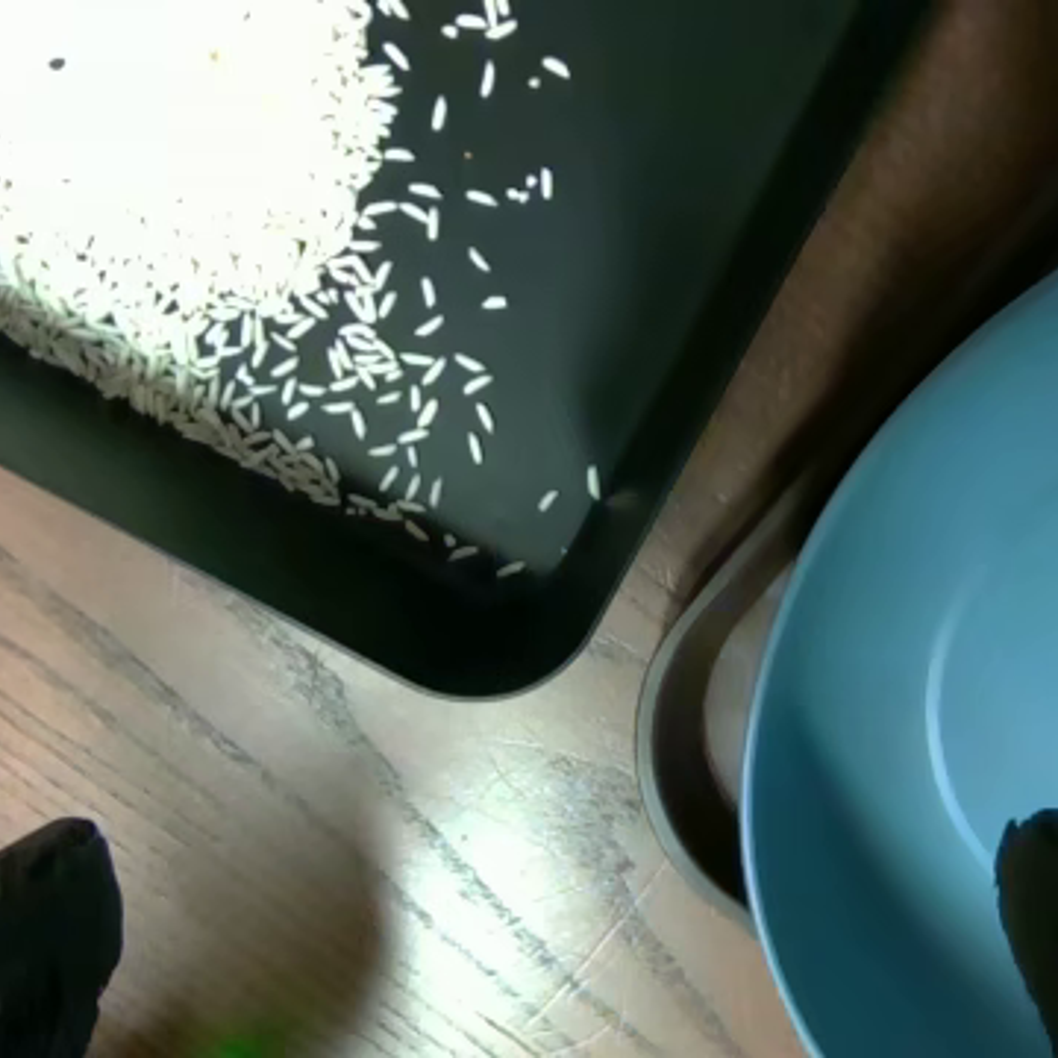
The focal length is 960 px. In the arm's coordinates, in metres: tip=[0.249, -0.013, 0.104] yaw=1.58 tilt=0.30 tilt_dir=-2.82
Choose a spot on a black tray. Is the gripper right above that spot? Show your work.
Black tray: at (697, 130)
Going straight down, the gripper lands at: (586, 640)
Offset right in the picture ≈ 0.018 m
Offset up in the picture ≈ 0.095 m
Picture right, in the arm's axes = (cos(yaw), sin(yaw)) = (cos(1.58), sin(1.58)) = (-0.009, 1.000)
Picture up, in the arm's axes = (-sin(yaw), cos(yaw)) = (-1.000, -0.009)
Move = offset right × picture right + offset up × picture up = 0.018 × (-0.009, 1.000) + 0.095 × (-1.000, -0.009) = (-0.095, 0.017) m
Goal = tip + move = (0.249, -0.013) + (-0.095, 0.017) = (0.154, 0.004) m
Length of the move = √((-0.095)² + 0.017²) = 0.097 m
Lined up (within 0.02 m)? 0.097 ≥ 0.02, so no
